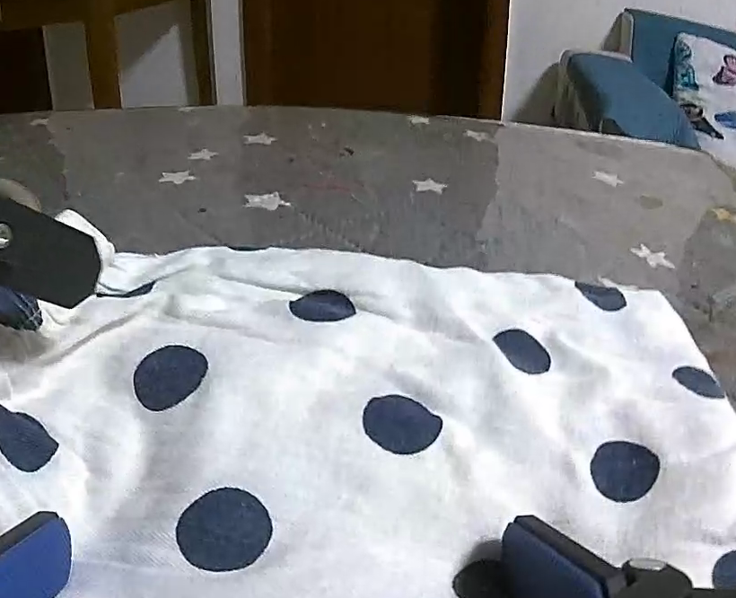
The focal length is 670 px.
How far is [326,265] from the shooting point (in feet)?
0.733

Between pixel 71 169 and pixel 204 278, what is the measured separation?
0.284m

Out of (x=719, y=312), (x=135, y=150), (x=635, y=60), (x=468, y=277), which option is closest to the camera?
(x=468, y=277)

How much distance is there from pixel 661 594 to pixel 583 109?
1.579 meters

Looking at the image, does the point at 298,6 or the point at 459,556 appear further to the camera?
the point at 298,6

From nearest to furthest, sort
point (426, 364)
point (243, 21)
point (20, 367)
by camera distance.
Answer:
point (20, 367) < point (426, 364) < point (243, 21)

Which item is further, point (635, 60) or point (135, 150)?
point (635, 60)

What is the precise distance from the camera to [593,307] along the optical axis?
228 mm

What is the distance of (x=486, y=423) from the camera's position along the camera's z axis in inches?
6.88

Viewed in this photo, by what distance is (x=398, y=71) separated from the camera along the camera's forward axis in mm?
2343

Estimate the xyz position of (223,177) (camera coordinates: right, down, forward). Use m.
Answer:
(-0.089, -0.077, 0.408)

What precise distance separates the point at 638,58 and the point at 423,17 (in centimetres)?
79.1

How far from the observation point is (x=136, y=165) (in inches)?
17.06

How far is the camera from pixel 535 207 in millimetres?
385

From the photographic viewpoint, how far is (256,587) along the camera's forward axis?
12.5cm

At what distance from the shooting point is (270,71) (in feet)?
7.324

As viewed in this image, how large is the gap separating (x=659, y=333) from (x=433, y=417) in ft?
0.335

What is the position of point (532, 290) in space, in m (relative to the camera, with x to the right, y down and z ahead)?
(0.058, -0.004, 0.230)

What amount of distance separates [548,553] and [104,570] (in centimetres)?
9.2

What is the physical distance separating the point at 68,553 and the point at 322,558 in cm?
5.4

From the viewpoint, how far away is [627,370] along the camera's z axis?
0.662ft

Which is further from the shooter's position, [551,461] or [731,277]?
[731,277]

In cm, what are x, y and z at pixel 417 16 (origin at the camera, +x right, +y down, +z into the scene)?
(19.8, -101.0, 223.9)
